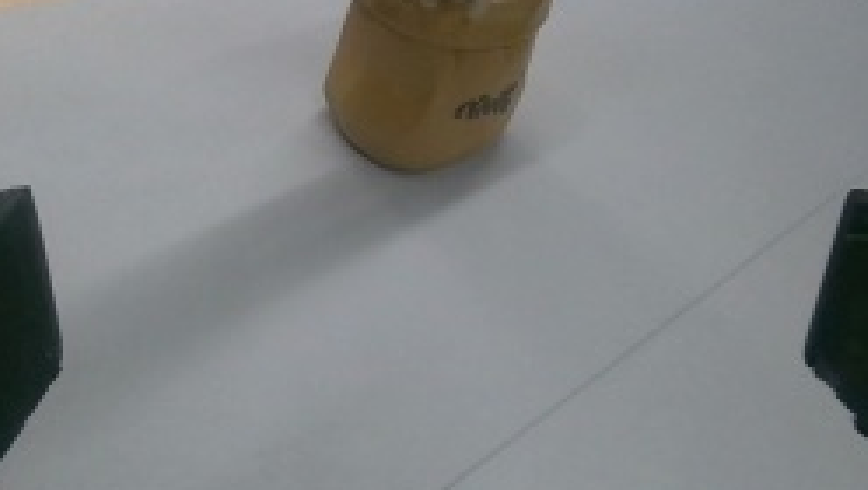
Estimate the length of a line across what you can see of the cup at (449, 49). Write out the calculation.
Physical span ~ 7.6 cm
Opposite edges: (347, 16), (527, 74)
Span in pixels = sqrt((527 - 347)**2 + (74 - 16)**2) = 189 px
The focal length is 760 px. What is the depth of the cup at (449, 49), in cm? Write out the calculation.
Depth = focal length * physical span / span in pixels = 760 * 7.6 / 189 = 30.6 cm
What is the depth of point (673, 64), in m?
0.424
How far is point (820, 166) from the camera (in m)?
0.381
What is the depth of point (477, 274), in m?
0.288
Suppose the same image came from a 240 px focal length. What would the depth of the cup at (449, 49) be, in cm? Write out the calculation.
Depth = focal length * physical span / span in pixels = 240 * 7.6 / 189 = 9.7 cm
